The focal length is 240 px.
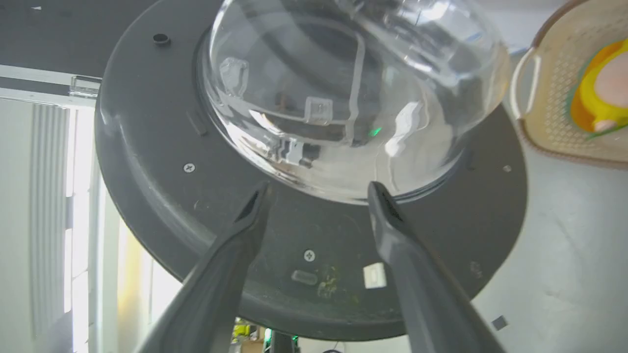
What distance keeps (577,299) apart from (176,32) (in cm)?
74.7

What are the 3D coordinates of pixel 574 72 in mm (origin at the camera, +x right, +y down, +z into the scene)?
(375, -143, 323)

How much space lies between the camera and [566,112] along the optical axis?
340 mm

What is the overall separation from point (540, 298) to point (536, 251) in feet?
0.309

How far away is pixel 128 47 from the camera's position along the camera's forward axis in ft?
0.791

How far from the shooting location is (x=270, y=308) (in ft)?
0.543

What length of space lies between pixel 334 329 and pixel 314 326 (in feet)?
0.046

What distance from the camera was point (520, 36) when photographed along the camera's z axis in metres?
0.449

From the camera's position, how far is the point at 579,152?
1.082ft

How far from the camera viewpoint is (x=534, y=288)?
1.522 feet

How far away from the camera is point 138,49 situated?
0.796 ft

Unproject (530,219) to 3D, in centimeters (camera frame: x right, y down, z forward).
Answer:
(45.1, 9.8, 48.2)

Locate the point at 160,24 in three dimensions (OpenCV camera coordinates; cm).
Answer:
(-17.2, -16.8, 26.5)

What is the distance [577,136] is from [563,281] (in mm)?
276

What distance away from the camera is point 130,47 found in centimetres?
24.2

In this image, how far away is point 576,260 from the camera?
39.8 cm

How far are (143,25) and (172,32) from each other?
0.108 feet
